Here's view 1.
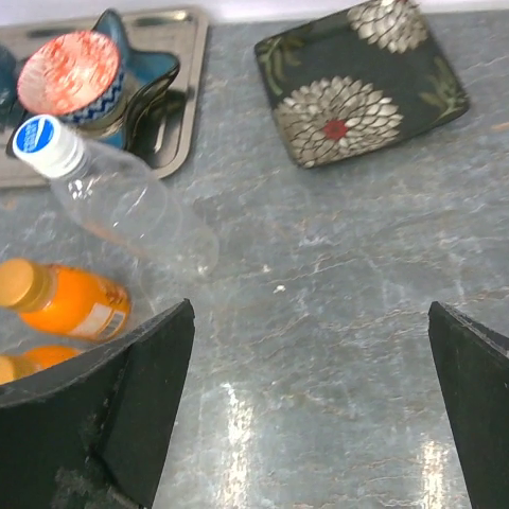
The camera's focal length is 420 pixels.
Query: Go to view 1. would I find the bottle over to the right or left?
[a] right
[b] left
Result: b
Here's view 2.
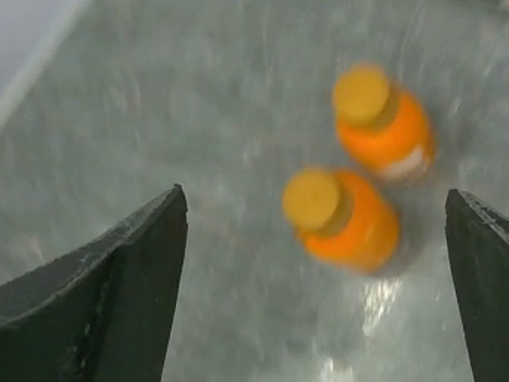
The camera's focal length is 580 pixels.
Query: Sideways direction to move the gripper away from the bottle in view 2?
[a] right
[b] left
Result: b
